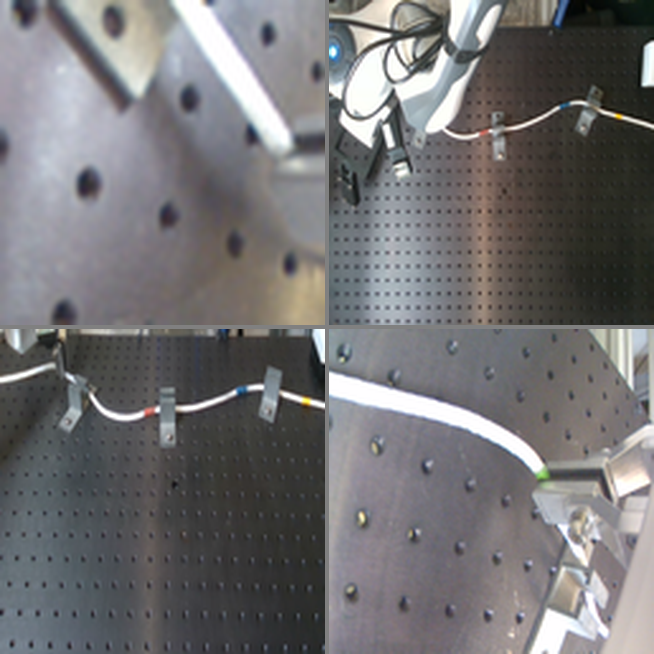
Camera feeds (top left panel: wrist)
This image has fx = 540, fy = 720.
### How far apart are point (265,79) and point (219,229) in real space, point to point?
about 1.5 inches

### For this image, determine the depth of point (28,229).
about 4.8 inches

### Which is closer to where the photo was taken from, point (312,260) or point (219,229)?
point (219,229)

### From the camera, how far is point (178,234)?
about 5.8 inches

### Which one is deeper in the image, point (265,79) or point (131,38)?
point (265,79)

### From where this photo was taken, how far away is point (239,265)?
about 6.3 inches

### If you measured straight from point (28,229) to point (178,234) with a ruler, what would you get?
about 1.7 inches

